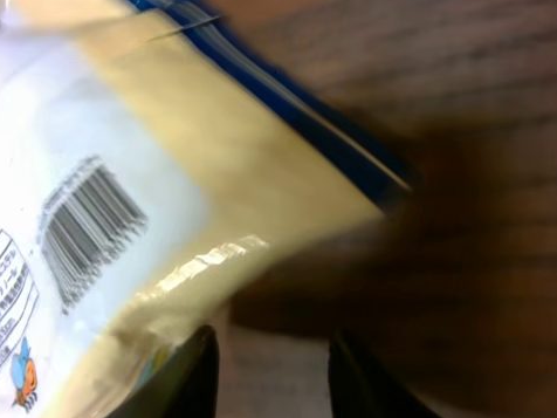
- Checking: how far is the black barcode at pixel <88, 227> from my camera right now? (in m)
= 0.103
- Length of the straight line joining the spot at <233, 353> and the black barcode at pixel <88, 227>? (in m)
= 0.055
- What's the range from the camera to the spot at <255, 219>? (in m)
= 0.095
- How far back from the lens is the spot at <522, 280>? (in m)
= 0.087
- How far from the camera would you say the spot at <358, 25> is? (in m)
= 0.090
